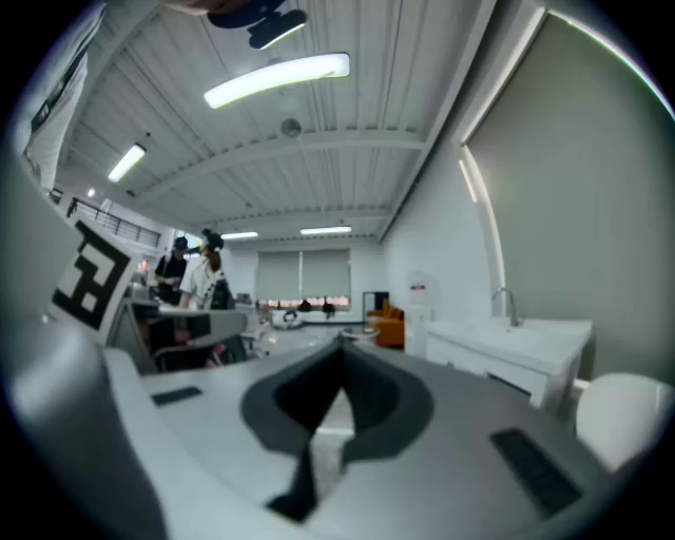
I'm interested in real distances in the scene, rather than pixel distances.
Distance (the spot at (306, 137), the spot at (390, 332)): 3.1 m
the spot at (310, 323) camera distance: 5.0 m
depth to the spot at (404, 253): 3.1 m
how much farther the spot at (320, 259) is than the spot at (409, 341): 3.2 m
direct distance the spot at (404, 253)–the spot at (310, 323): 3.7 m
